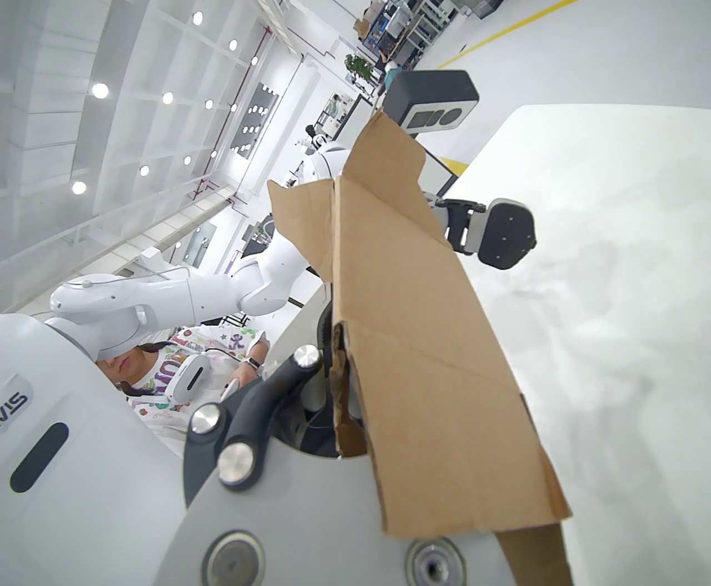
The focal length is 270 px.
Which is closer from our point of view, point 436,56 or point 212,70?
point 436,56

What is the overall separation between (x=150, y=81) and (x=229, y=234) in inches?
115.22

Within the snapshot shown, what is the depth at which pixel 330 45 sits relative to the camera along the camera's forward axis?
5357mm

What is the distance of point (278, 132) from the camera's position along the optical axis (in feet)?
18.970

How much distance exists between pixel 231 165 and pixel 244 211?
1.281m

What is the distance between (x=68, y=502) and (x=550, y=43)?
2706 mm

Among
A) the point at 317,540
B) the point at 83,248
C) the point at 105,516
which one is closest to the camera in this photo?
the point at 317,540

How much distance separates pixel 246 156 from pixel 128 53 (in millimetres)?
2688

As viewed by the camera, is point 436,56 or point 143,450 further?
point 436,56

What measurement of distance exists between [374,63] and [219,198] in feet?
14.181

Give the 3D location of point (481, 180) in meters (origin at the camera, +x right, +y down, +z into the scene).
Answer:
(0.266, -0.192, 0.498)

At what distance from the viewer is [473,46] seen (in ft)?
8.675

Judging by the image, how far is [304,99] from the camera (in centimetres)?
561.3

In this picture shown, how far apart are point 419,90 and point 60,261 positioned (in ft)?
20.229

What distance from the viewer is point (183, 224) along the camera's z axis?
19.334 feet

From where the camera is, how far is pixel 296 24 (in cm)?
539.2

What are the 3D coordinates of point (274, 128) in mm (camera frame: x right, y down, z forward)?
(-1541, -3341, 5799)

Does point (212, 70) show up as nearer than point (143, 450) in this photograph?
No

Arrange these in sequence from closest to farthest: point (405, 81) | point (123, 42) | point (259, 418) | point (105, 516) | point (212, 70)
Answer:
point (259, 418)
point (405, 81)
point (105, 516)
point (123, 42)
point (212, 70)

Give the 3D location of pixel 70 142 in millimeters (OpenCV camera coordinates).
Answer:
(-4074, -2041, 3671)

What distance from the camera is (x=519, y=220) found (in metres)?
0.205

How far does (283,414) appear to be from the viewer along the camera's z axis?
0.240 feet

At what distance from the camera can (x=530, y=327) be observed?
293 millimetres
